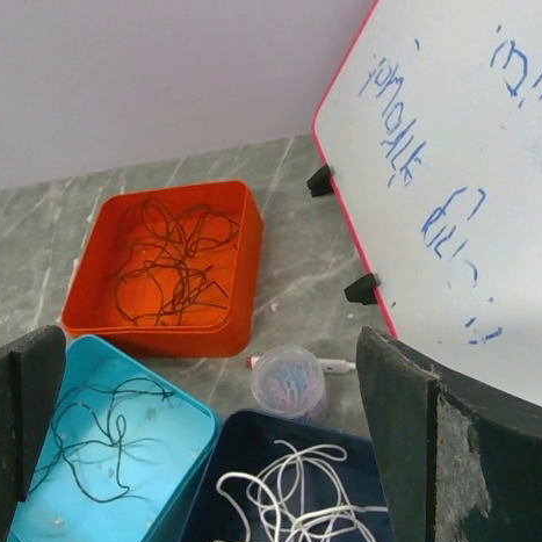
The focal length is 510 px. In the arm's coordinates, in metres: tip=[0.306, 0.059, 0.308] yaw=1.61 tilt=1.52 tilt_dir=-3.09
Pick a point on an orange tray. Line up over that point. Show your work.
Orange tray: at (163, 289)
Going straight down, the gripper lands at: (334, 527)
Error right in the picture ≈ -0.161 m
Error up in the picture ≈ 0.253 m
Picture right, in the arm's axes = (cos(yaw), sin(yaw)) = (cos(1.61), sin(1.61)) = (-0.039, 0.999)
Picture up, in the arm's axes = (-sin(yaw), cos(yaw)) = (-0.999, -0.039)
Move = error right * picture right + error up * picture up = -0.161 * (-0.039, 0.999) + 0.253 * (-0.999, -0.039) = (-0.246, -0.171) m
New position = tip + move = (0.306, 0.059) + (-0.246, -0.171) = (0.060, -0.112) m
Length of the move = sqrt((-0.246)^2 + (-0.171)^2) = 0.300 m
Lined up before the move (within 0.02 m)? 0.300 >= 0.02, so no
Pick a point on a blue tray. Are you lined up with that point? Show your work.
Blue tray: at (245, 453)
Going straight down, the gripper lands at: (334, 527)
Error right in the picture ≈ -0.070 m
Error up in the picture ≈ 0.064 m
Picture right, in the arm's axes = (cos(yaw), sin(yaw)) = (cos(1.61), sin(1.61)) = (-0.039, 0.999)
Picture up, in the arm's axes = (-sin(yaw), cos(yaw)) = (-0.999, -0.039)
Move = error right * picture right + error up * picture up = -0.070 * (-0.039, 0.999) + 0.064 * (-0.999, -0.039) = (-0.061, -0.072) m
New position = tip + move = (0.306, 0.059) + (-0.061, -0.072) = (0.245, -0.013) m
Length of the move = sqrt((-0.061)^2 + (-0.072)^2) = 0.094 m
Lined up (within 0.02 m)? 0.094 >= 0.02, so no
